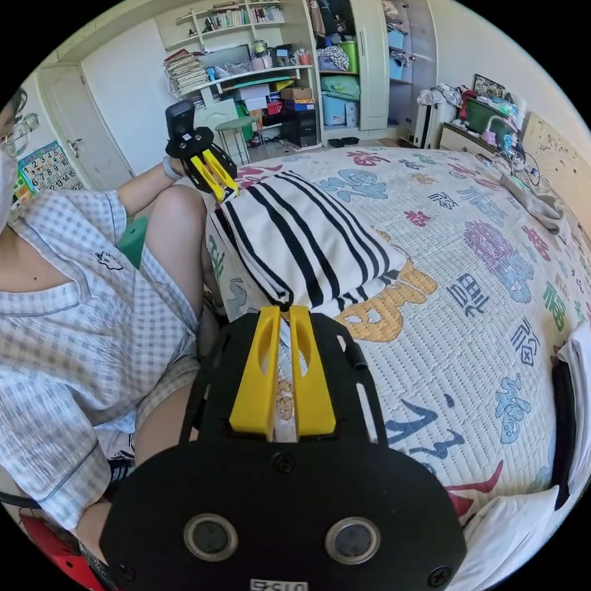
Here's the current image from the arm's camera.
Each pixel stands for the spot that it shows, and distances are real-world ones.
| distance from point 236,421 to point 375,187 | 45.5 cm |
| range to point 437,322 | 20.4 cm |
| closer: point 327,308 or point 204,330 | point 327,308 |
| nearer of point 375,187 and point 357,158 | point 375,187 |
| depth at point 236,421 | 5.6 cm |
